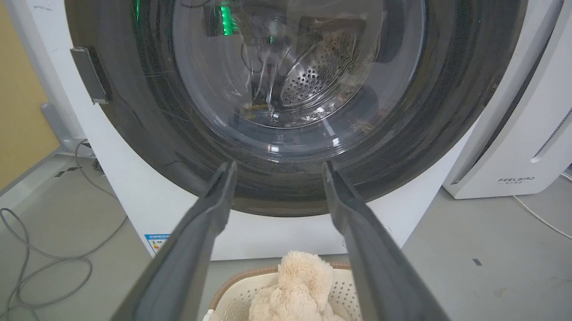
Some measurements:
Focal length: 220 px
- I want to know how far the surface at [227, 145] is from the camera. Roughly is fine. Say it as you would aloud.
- Thirty-three centimetres
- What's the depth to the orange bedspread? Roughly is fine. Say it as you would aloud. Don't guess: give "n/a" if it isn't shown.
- n/a
